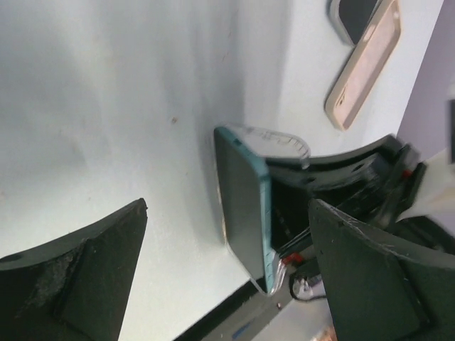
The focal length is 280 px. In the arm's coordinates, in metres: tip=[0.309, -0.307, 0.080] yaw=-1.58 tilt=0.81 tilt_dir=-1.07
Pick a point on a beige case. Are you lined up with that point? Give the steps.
Beige case: at (364, 67)
Where the gripper would land if it went straight down: (159, 161)
Offset right in the image ≈ 0.291 m
Offset up in the image ≈ 0.032 m
Image right, in the arm's axes = (cos(yaw), sin(yaw)) = (cos(-1.58), sin(-1.58)) = (-0.009, -1.000)
Image up, in the arm's axes = (-sin(yaw), cos(yaw)) = (1.000, -0.009)
Move = offset right × image right + offset up × image up = 0.291 × (-0.009, -1.000) + 0.032 × (1.000, -0.009) = (0.029, -0.291) m
Target = tip + move = (0.309, -0.307) + (0.029, -0.291) = (0.338, -0.598) m
Length of the move = √(0.029² + (-0.291)²) = 0.292 m
Lined up (within 0.02 m)? 0.292 ≥ 0.02, so no
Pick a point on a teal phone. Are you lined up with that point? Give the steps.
Teal phone: at (244, 177)
Where the gripper would land if it went straight down: (159, 161)
Offset right in the image ≈ 0.039 m
Offset up in the image ≈ -0.010 m
Image right, in the arm's axes = (cos(yaw), sin(yaw)) = (cos(-1.58), sin(-1.58)) = (-0.009, -1.000)
Image up, in the arm's axes = (-sin(yaw), cos(yaw)) = (1.000, -0.009)
Move = offset right × image right + offset up × image up = 0.039 × (-0.009, -1.000) + (-0.010) × (1.000, -0.009) = (-0.010, -0.039) m
Target = tip + move = (0.309, -0.307) + (-0.010, -0.039) = (0.299, -0.346) m
Length of the move = √((-0.010)² + (-0.039)²) = 0.040 m
Lined up (within 0.02 m)? 0.040 ≥ 0.02, so no
